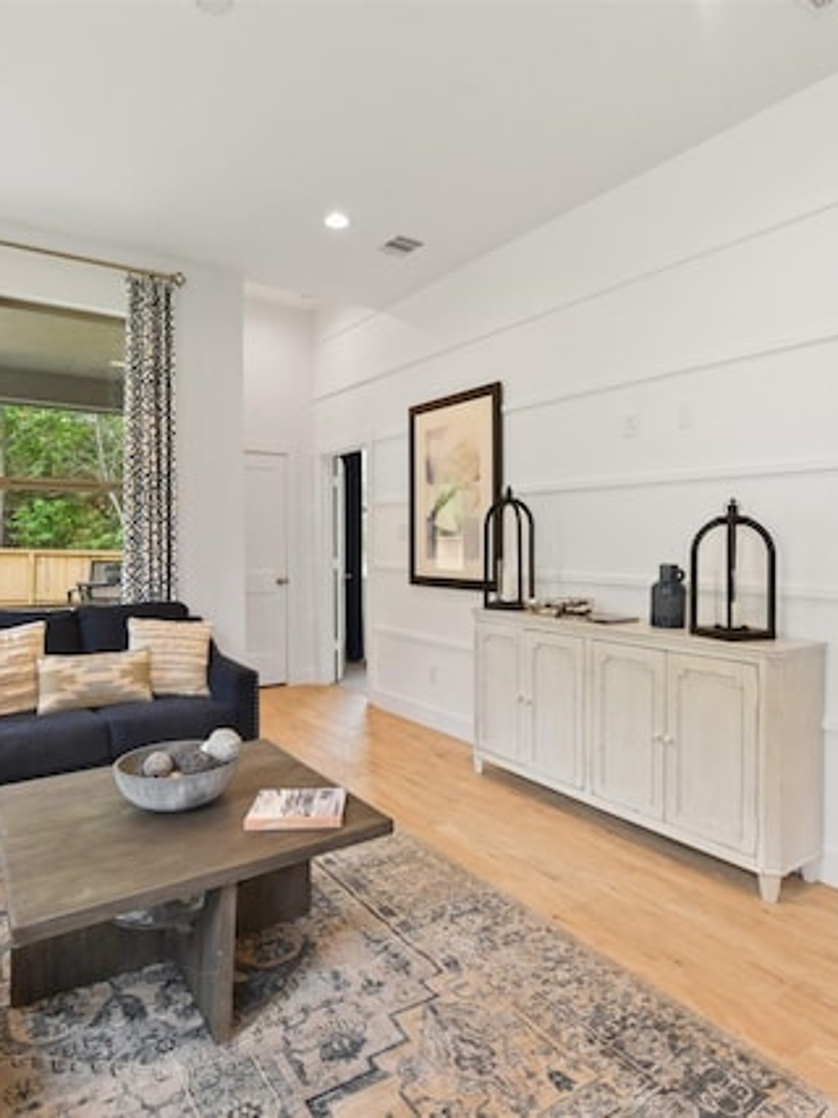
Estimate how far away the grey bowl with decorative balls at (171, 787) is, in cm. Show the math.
Opposite edges: (113, 781), (235, 766)
Real size ~ 36.3 cm
Size in pixels = sqrt((235 - 113)**2 + (781 - 766)**2) = 123 px
Focal length ~ 700 px
Depth = focal length * real size / size in pixels = 700 * 36.3 / 123 = 206.6 cm
